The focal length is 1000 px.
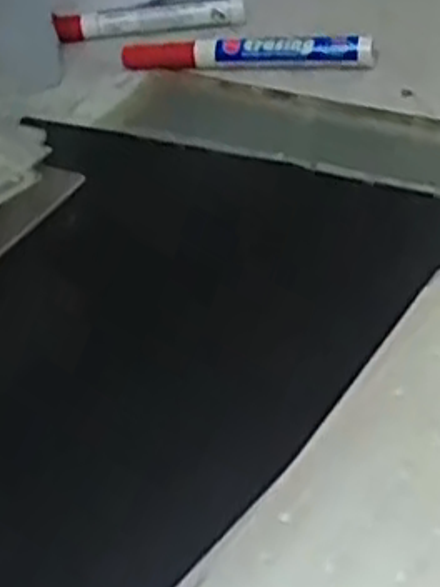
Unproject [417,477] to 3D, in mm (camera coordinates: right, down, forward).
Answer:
(60, 56, 310)

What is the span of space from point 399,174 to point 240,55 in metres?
0.143

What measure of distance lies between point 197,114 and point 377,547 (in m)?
0.283

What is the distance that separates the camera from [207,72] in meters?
0.550

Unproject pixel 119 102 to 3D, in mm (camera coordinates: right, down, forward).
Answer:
(-55, -103, 536)

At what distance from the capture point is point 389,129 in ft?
1.580

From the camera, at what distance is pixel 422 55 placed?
1.781ft

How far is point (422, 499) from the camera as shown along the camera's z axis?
30.3 cm

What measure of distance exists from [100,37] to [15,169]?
21.0cm

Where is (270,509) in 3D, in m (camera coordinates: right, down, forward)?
(0.015, 0.064, 0.308)

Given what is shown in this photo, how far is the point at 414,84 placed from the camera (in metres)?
0.521

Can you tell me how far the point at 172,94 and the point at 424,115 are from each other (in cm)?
13.7

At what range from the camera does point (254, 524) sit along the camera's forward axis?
1.002ft

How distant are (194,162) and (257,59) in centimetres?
9.3

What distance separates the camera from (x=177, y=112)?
0.518 meters

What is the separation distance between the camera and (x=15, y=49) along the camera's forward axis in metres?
0.547

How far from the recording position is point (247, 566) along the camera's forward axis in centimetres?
29.4

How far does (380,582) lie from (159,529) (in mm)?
80
